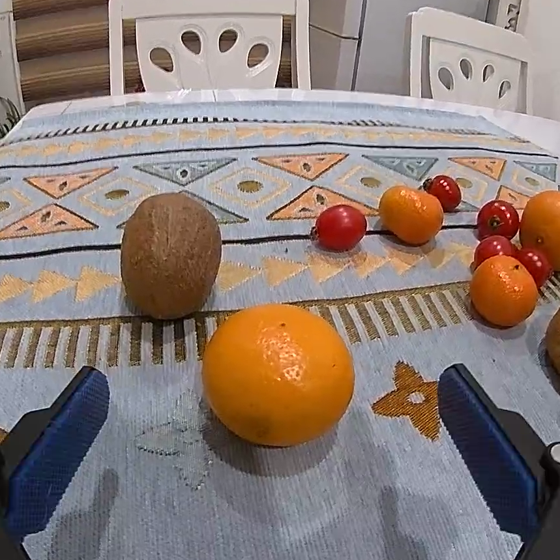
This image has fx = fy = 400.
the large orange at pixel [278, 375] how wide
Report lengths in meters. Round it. 0.05 meters
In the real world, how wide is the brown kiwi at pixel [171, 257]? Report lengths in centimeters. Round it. 5 centimeters
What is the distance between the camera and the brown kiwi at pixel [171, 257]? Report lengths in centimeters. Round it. 17 centimeters
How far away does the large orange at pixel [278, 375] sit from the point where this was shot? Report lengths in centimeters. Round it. 13 centimeters
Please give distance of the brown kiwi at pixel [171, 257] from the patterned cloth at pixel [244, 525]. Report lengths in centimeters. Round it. 11 centimeters
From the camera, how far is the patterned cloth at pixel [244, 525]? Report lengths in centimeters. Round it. 12 centimeters
